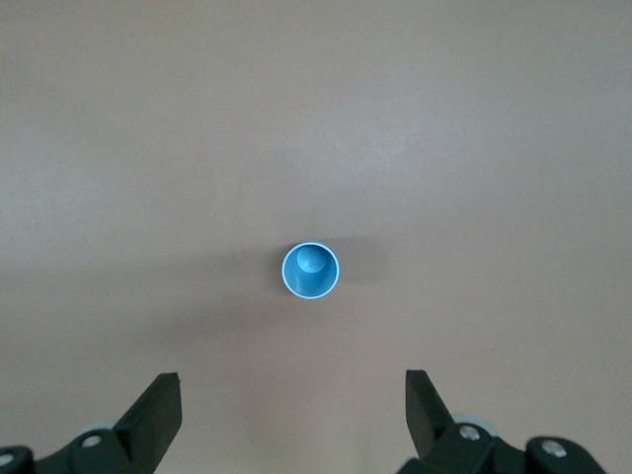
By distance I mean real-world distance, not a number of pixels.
Please compute the straight-line distance between the spot at pixel (416, 377) and the spot at pixel (532, 67). Use a full sentence. distance from the spot at pixel (416, 377) to the spot at pixel (532, 67) is roughly 61.0 cm
How far does the camera sit from the spot at pixel (463, 235)? Use a full sentence. The distance from the camera to the spot at pixel (463, 235) is 61.3 cm.
In this picture, how far from the camera is the spot at pixel (577, 197)? Use a full sentence. The camera sees the spot at pixel (577, 197) at a depth of 60.2 cm.
